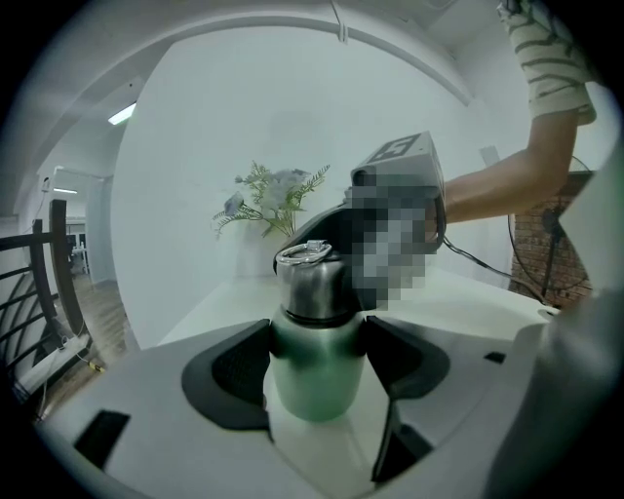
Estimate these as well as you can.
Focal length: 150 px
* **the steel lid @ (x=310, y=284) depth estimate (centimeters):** 8
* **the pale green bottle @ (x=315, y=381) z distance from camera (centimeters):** 9
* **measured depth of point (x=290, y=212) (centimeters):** 35
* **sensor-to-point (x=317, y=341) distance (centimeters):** 8
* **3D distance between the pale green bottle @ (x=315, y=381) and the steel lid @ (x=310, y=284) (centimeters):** 8
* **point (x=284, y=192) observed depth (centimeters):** 27
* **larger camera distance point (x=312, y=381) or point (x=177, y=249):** point (x=177, y=249)
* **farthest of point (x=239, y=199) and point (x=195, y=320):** point (x=239, y=199)
